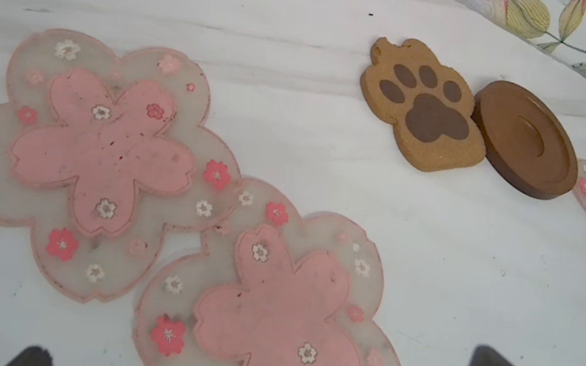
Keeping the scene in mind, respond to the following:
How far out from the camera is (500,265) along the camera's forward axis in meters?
0.340

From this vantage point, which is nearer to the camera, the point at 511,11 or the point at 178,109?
the point at 178,109

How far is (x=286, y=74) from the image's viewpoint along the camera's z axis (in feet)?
1.056

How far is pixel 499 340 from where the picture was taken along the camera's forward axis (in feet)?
1.025

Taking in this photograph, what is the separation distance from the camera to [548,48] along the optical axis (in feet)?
1.798

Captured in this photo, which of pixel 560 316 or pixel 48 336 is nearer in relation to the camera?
pixel 48 336

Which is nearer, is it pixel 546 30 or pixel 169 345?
pixel 169 345

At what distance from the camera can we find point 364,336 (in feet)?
0.880

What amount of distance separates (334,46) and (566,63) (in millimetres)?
371

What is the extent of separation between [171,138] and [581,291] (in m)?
0.335

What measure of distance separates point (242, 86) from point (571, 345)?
29.2 centimetres

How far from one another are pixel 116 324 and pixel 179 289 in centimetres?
3.4

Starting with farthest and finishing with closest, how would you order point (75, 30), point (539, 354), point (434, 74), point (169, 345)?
point (434, 74), point (539, 354), point (75, 30), point (169, 345)

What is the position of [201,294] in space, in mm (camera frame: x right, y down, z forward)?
(-51, 55, 236)

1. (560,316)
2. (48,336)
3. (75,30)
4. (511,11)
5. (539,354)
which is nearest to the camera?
(48,336)

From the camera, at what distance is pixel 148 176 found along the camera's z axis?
0.804 feet

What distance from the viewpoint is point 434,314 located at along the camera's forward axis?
0.297 metres

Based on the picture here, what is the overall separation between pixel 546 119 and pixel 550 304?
0.566ft

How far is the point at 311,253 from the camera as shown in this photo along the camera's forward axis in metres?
0.273

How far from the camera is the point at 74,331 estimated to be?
20.4 cm

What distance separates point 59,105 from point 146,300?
11.6 centimetres

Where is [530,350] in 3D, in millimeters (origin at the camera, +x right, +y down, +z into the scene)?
(159, 104, 321)

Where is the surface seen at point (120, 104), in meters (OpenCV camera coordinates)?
(-0.107, -0.046, 0.254)
